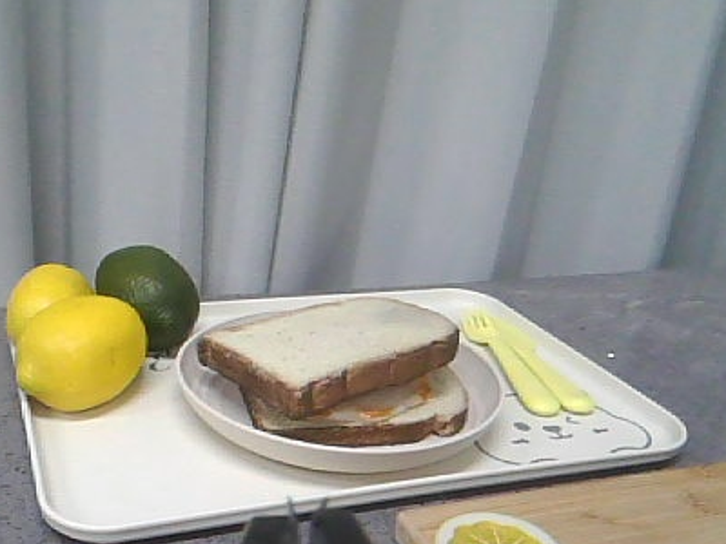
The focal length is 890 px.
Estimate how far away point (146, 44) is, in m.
0.622
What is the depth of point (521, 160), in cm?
78.9
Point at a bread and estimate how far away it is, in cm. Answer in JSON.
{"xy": [304, 359], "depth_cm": 49.0}
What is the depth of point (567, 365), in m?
0.626
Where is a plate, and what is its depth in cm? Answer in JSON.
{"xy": [485, 387], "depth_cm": 55.0}
